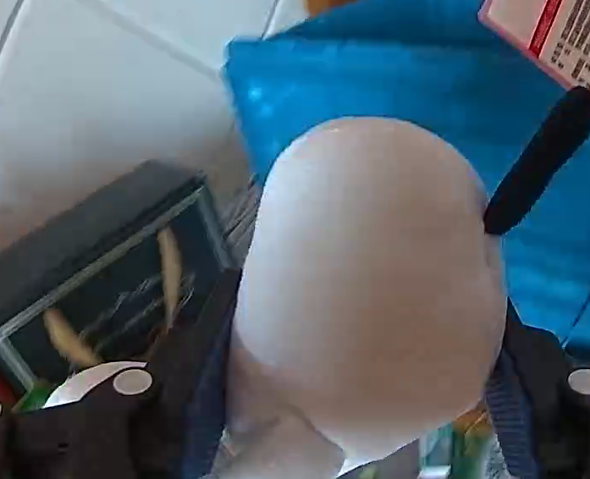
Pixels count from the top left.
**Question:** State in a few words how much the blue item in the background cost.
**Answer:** Can't tell from the photo.

**Question:** Is the spot at (5, 115) further away from the camera than the white plush toy at (370, 289)?
**Answer:** Yes.

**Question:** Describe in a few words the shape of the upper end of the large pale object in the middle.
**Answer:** Rounded, like a dome.

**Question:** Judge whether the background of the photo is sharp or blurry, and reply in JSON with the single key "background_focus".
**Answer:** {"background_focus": "blurry"}

